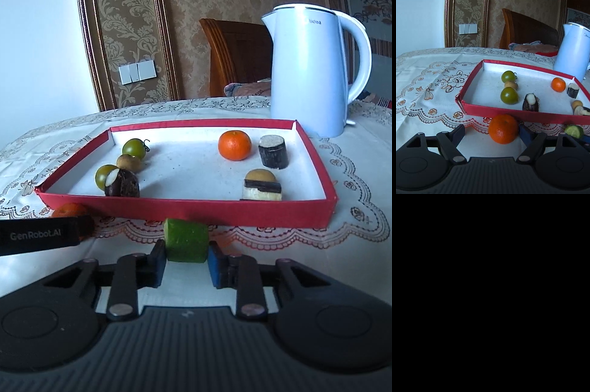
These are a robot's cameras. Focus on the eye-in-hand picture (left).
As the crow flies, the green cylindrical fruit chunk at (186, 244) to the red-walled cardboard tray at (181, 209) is 5.9 centimetres.
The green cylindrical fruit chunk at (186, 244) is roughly 2.8 centimetres across.
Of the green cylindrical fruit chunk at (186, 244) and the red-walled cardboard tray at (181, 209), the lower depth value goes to the green cylindrical fruit chunk.
